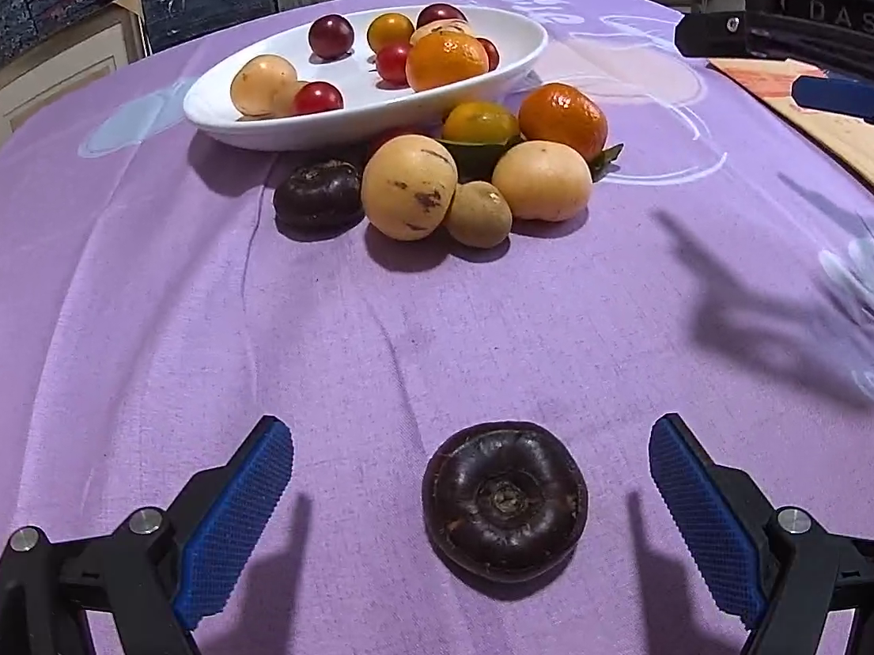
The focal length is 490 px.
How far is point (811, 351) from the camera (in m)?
0.160
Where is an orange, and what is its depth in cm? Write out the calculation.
Pixel: (562, 119)
Edge pixels: (522, 102), (608, 133)
Apparent size = sqrt((608 - 522)^2 + (133 - 102)^2) = 91 px
Actual size ≈ 4.5 cm
Depth = focal length * actual size / apparent size = 490 * 4.5 / 91 = 24.2 cm
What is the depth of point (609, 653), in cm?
9.7
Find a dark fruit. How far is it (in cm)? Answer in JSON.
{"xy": [504, 500], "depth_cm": 11.4}
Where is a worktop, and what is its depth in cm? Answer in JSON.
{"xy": [550, 318], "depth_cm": 18.0}
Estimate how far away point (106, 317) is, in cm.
18.8
